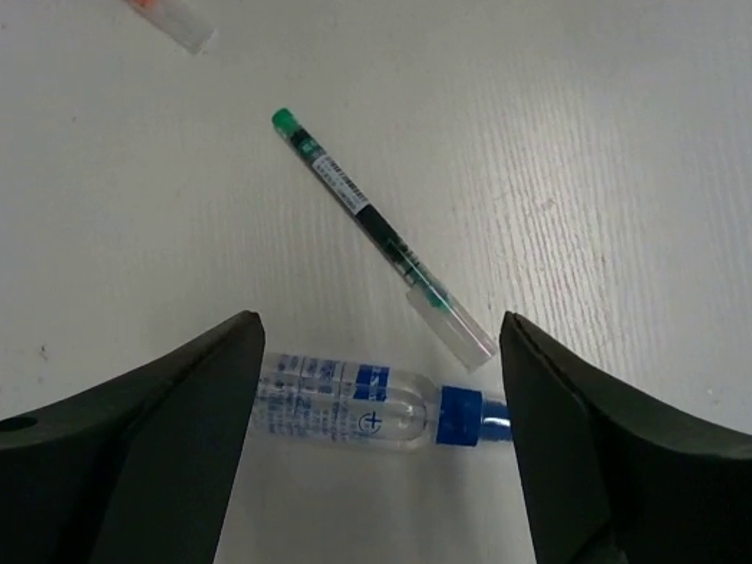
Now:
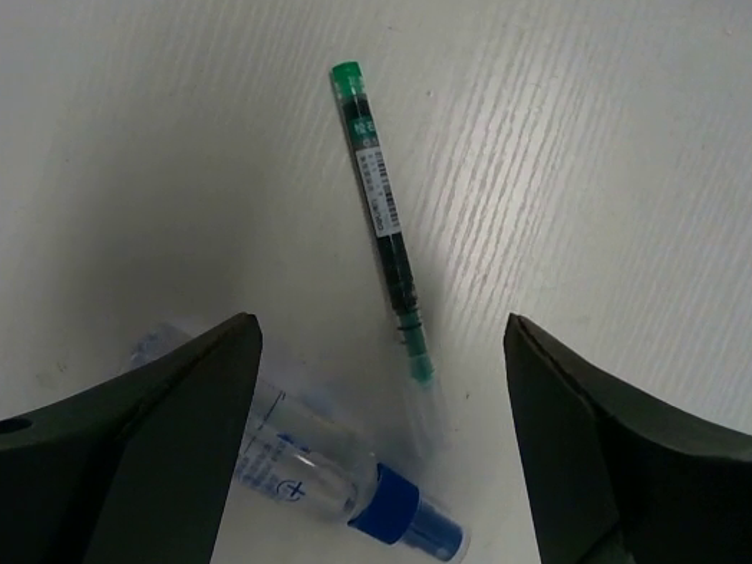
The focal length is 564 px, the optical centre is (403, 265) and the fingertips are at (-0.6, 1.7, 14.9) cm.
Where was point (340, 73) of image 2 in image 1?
[278, 120]
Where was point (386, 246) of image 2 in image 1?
[366, 218]
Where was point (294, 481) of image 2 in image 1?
[371, 414]
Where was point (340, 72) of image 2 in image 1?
[277, 119]
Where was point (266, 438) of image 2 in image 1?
[334, 399]
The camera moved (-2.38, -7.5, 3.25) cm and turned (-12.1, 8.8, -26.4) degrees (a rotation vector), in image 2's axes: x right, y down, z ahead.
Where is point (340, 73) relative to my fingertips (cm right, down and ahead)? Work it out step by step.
In image 1: (278, 120)
Lens distortion: small
With the camera's turn undone = (278, 120) rotated by (12.1, -8.8, 26.4) degrees = (289, -90)
Parallax in y = -90 - 73 = -163 px
Pixels from centre = -90 - 265 = -355 px
Depth = (focal length * move down - pixels from centre * move ahead) / parallax = (564 * (-7.5) - (-355) * 3.25) / (-163) = (-4230 - (-1153.75)) / (-163) = -3076.25 / (-163) = 18.9 cm
Right of the camera = (x - centre x) * depth / focal length = (340 - 403) * 18.9 / 564 = -2.1 cm
Down from the camera = (y - centre y) * depth / focal length = (73 - 265) * 18.9 / 564 = -6.4 cm
Offset = (right, down, depth) - fingertips = (-2.1, -6.4, 18.9) - (-0.6, 1.7, 14.9) = (-1.5, -8.1, 4.0) cm
If I closed now, would that point be between the fingertips? no
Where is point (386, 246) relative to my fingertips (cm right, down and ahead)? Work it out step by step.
In image 1: (366, 218)
Lens distortion: small
With the camera's turn undone = (366, 218) rotated by (12.1, -8.8, 26.4) degrees = (332, 63)
Parallax in y = 63 - 246 = -183 px
Pixels from centre = 63 - 265 = -202 px
Depth = (focal length * move down - pixels from centre * move ahead) / parallax = (564 * (-7.5) - (-202) * 3.25) / (-183) = (-4230 - (-656.5)) / (-183) = -3573.5 / (-183) = 19.5 cm
Right of the camera = (x - centre x) * depth / focal length = (386 - 403) * 19.5 / 564 = -0.6 cm
Down from the camera = (y - centre y) * depth / focal length = (246 - 265) * 19.5 / 564 = -0.7 cm
Offset = (right, down, depth) - fingertips = (-0.6, -0.7, 19.5) - (-0.6, 1.7, 14.9) = (0.0, -2.4, 4.6) cm
If I closed now, would that point be between the fingertips? no
